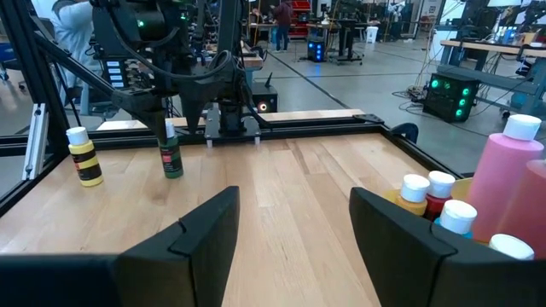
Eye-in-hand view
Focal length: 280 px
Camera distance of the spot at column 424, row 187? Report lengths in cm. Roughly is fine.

~30 centimeters

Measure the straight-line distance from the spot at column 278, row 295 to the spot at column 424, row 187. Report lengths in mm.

~196 millimeters

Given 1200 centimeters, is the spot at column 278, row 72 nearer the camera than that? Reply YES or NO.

YES

